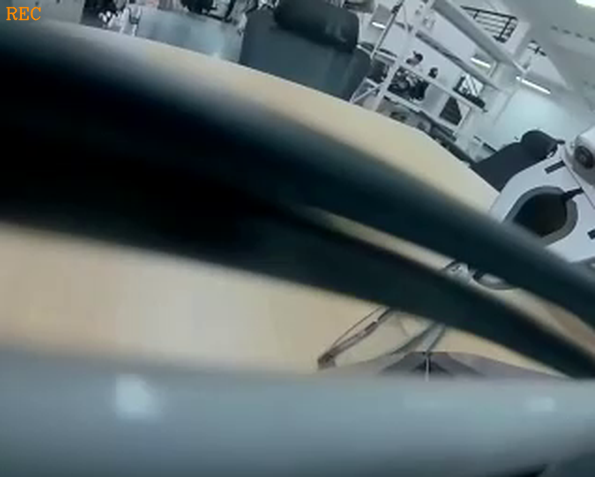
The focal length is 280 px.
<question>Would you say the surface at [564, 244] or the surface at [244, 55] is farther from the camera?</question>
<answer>The surface at [244, 55].</answer>
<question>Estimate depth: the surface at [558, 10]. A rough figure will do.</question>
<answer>186 centimeters.</answer>
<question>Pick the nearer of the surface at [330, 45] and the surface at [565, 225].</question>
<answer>The surface at [565, 225].</answer>
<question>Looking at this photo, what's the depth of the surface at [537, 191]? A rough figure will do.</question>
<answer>15 centimeters.</answer>
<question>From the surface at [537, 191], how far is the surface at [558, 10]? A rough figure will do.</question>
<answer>447 centimeters.</answer>
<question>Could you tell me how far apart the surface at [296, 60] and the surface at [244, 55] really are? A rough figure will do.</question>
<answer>21 centimeters.</answer>
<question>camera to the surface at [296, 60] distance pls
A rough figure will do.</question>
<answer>105 centimeters.</answer>
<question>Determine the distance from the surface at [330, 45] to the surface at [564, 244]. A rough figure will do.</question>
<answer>120 centimeters.</answer>
